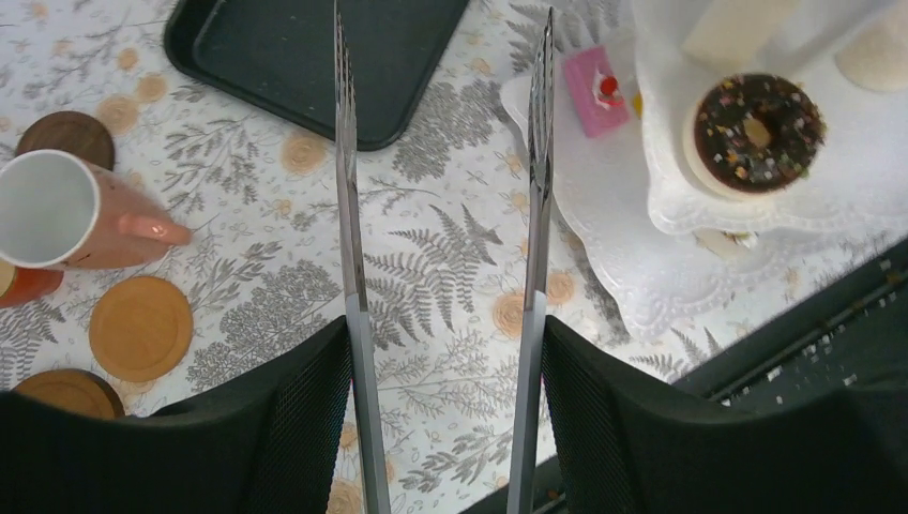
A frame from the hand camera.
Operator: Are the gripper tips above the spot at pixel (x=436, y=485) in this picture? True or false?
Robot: True.
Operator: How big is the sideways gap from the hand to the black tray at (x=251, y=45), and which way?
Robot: 191 millimetres to the left.
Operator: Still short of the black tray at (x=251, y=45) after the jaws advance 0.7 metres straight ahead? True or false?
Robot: False.
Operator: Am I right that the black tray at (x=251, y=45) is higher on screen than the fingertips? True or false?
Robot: True.
